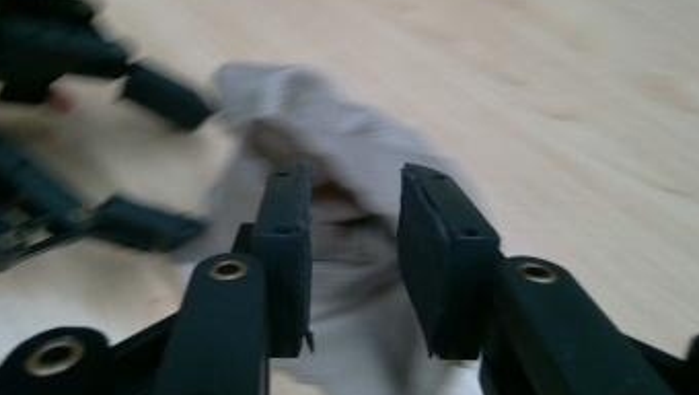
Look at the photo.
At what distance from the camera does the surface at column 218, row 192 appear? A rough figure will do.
about 0.20 metres
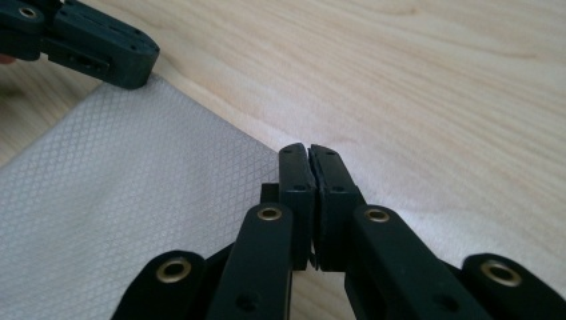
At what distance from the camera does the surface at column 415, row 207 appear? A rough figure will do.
about 0.12 metres
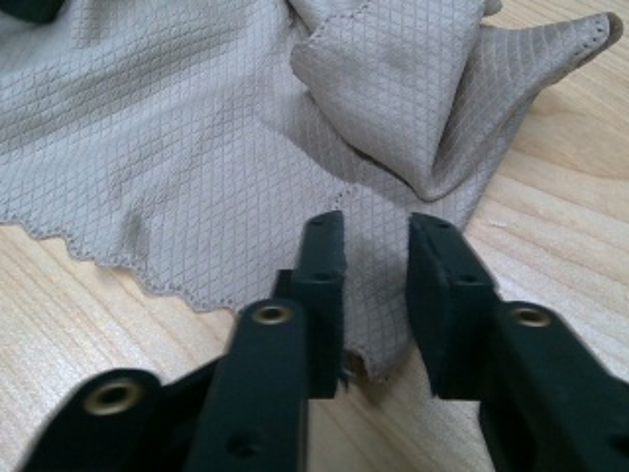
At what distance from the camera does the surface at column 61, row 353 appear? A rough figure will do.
about 0.11 metres
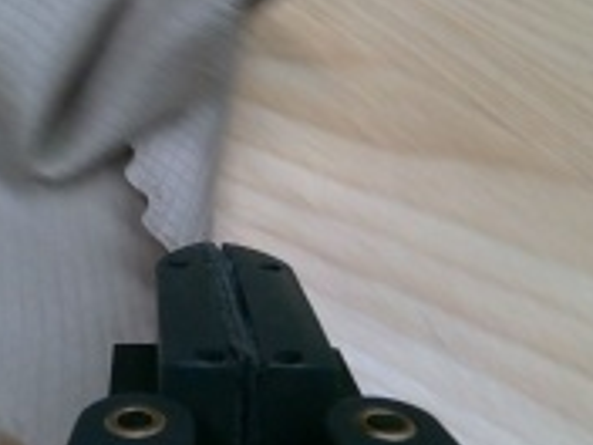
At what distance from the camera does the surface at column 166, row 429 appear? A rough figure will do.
about 0.07 metres
